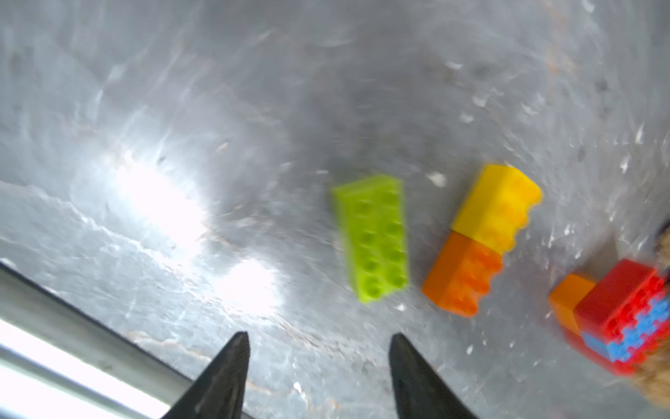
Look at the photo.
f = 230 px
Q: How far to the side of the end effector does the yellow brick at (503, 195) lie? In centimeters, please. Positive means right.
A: 11.2
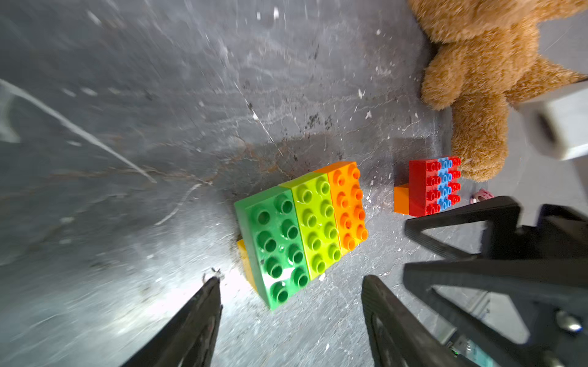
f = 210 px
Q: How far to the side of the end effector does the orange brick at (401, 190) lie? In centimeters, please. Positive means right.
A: 13.6
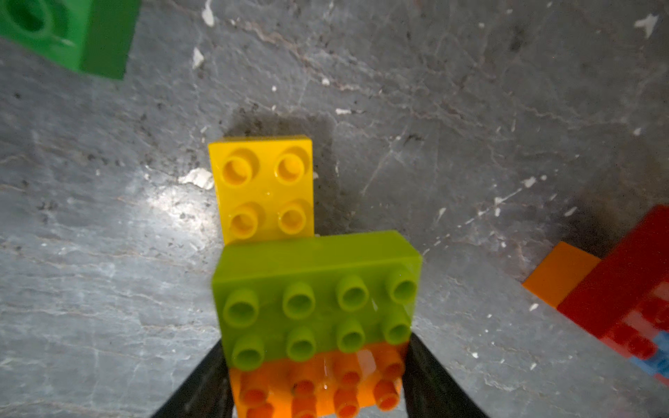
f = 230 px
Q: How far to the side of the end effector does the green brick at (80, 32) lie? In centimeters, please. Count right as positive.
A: -6.0
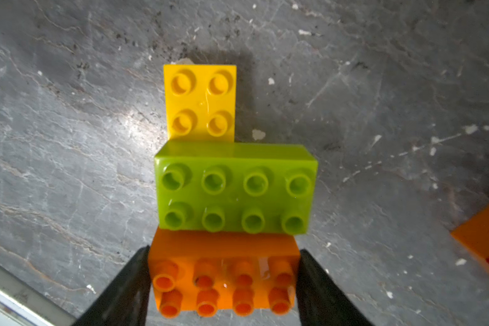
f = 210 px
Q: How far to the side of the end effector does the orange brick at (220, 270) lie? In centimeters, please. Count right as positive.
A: -0.3
